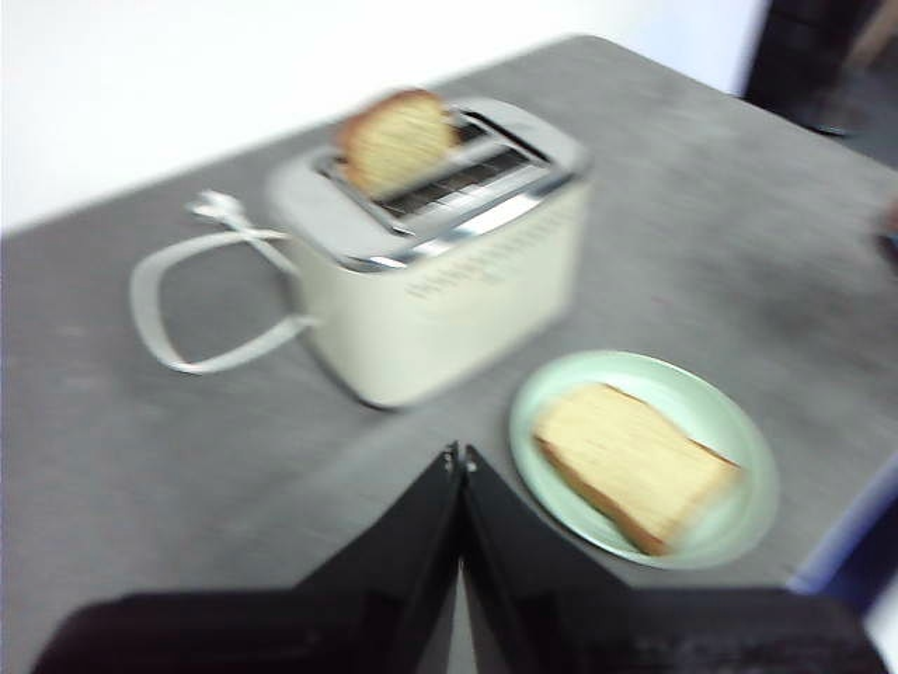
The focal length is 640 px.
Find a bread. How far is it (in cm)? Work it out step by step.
Location: (619, 452)
Endpoints: (564, 395), (695, 513)
Size in pixels = √((695 - 564)² + (513 - 395)²) = 176 px
True size ≈ 13.9 cm
Distance = focal length × true size / size in pixels = 640 × 13.9 / 176 = 50.5 cm
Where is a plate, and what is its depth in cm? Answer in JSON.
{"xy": [734, 523], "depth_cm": 50.6}
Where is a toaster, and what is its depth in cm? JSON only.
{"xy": [428, 280], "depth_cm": 46.3}
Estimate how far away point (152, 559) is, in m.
0.476
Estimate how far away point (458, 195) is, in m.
0.486
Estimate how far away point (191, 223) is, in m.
0.748
